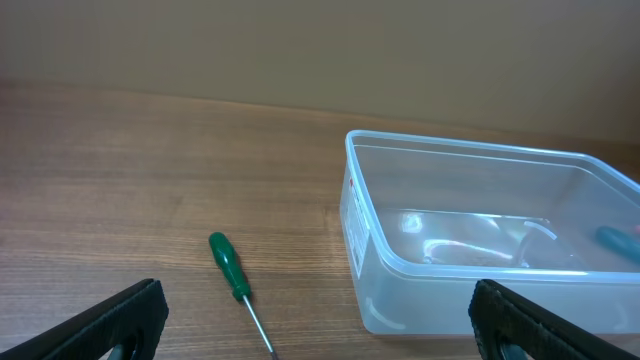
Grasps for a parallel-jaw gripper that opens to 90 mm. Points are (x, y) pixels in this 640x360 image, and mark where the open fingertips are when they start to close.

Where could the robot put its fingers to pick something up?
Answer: [[207, 277], [250, 262]]

